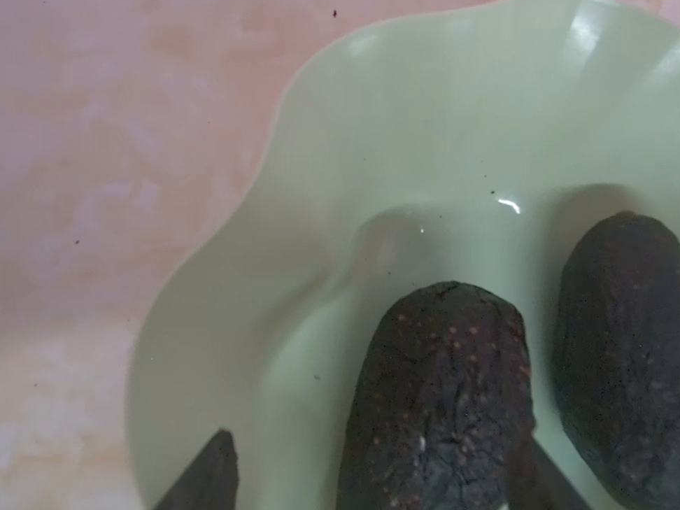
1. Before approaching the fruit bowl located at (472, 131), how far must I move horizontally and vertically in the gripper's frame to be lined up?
36 millimetres to the right, then 34 millimetres up
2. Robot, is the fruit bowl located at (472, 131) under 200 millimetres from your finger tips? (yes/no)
yes
